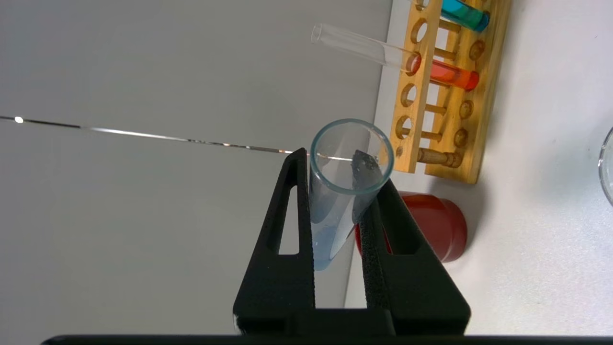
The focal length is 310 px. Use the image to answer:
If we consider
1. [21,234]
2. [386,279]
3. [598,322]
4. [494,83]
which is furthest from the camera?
[21,234]

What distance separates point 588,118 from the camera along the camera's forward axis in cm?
22.7

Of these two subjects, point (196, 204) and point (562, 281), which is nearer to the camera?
point (562, 281)

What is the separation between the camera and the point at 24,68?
0.367m

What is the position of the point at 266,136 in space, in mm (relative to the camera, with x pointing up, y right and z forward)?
(51, -56, 467)

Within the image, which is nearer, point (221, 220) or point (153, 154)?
point (153, 154)

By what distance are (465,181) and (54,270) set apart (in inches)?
20.53

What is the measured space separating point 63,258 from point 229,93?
12.39 inches

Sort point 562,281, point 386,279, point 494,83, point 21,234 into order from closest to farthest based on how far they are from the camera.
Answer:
point 386,279, point 562,281, point 494,83, point 21,234

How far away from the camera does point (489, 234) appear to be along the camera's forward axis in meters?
0.295

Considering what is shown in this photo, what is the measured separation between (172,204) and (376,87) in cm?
36.6

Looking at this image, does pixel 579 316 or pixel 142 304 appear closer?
pixel 579 316

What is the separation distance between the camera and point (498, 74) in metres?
0.302

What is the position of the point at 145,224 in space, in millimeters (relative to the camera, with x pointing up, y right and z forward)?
(-76, -223, 435)

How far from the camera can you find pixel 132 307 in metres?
0.445

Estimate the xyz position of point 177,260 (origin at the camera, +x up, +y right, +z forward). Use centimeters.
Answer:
(-13.3, -18.6, 45.5)

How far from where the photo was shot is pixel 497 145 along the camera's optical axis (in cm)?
29.6

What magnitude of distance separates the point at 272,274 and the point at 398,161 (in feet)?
0.797

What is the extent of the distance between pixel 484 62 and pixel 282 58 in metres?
0.267

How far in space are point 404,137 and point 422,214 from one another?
7.8 cm

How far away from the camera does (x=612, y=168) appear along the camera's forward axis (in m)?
0.204

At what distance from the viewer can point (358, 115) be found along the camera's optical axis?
507mm

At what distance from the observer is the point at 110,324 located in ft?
1.440
